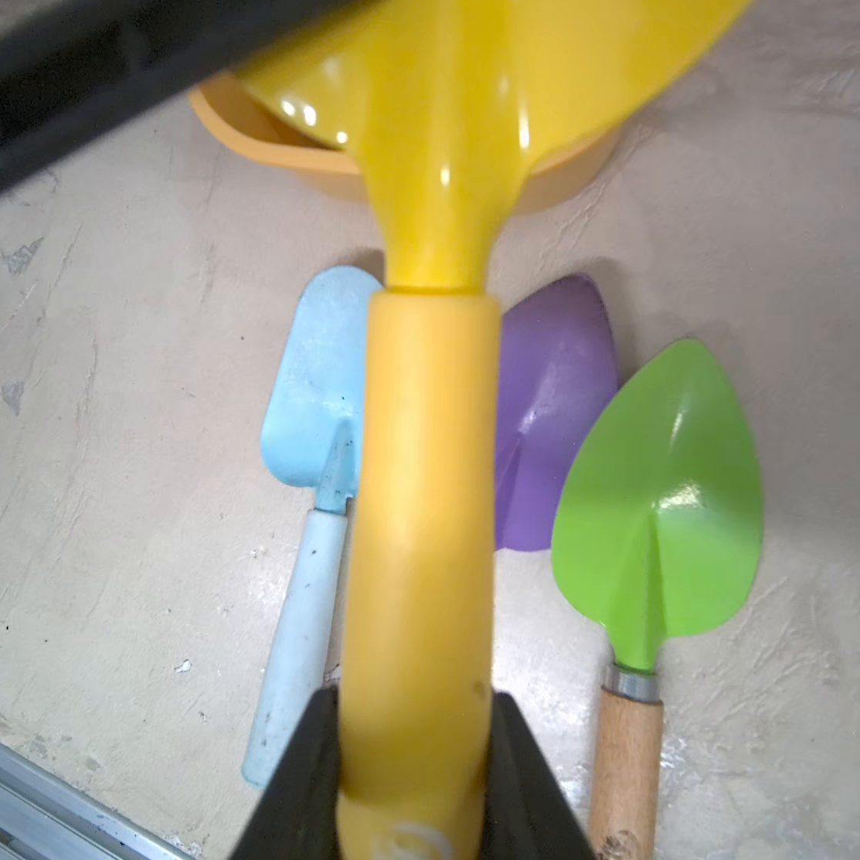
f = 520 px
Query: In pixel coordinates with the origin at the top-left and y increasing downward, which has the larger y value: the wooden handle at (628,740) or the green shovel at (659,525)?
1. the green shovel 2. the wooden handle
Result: 2
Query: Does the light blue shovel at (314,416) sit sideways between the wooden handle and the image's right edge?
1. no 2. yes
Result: 1
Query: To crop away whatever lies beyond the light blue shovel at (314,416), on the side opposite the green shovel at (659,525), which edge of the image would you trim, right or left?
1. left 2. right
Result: 1
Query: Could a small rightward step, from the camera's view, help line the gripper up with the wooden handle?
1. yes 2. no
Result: 1
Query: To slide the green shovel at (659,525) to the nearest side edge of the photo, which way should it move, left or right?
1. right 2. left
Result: 1
